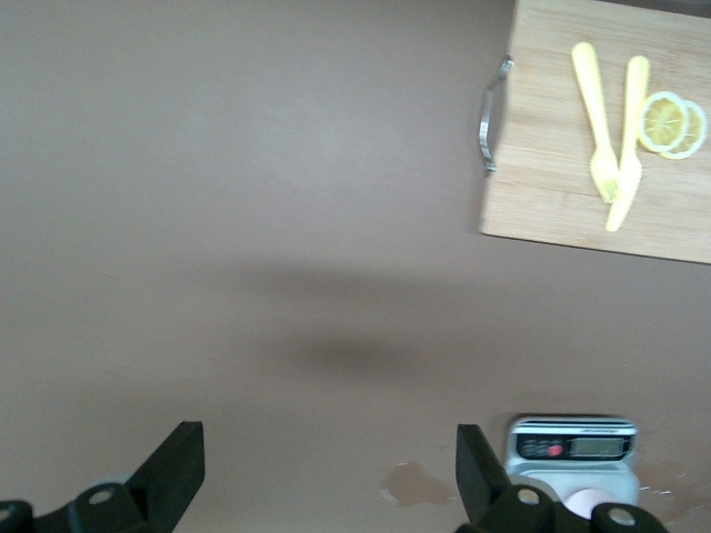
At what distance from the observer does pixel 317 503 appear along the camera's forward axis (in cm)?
49.9

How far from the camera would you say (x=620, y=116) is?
436 mm

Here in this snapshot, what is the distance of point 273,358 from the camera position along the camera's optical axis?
1.536 ft

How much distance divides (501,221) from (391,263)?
0.123 m

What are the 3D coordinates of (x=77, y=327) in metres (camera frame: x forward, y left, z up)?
(0.452, 0.298, -0.059)

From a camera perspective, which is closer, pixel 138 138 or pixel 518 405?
pixel 138 138

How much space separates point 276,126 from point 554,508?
40.7cm

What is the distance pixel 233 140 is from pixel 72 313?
250 millimetres

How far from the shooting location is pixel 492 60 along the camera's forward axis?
1.413 ft

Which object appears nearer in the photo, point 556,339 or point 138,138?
point 138,138

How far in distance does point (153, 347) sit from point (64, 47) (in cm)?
30.6

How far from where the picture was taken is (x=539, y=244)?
1.521 ft

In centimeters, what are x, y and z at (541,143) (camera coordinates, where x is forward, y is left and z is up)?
(43.9, -18.7, 13.1)

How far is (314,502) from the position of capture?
498 millimetres

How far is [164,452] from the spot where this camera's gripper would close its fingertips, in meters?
0.061

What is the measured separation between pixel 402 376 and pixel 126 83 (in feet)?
1.355

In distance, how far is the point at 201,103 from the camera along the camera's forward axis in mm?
423

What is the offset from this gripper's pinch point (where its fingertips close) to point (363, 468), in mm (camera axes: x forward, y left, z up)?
(330, -16, -165)

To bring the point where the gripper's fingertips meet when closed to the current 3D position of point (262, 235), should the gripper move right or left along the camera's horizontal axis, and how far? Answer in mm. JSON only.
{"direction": "left", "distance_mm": 89}

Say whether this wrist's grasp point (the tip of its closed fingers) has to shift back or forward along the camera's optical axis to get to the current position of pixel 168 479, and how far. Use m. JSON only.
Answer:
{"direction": "back", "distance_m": 0.042}

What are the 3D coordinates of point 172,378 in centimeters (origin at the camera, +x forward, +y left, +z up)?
(46.6, 20.3, -11.6)

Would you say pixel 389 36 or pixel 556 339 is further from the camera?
pixel 556 339

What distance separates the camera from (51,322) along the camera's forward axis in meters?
0.450

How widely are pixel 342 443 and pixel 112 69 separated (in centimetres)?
45.6

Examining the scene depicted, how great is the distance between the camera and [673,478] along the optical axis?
51.8cm
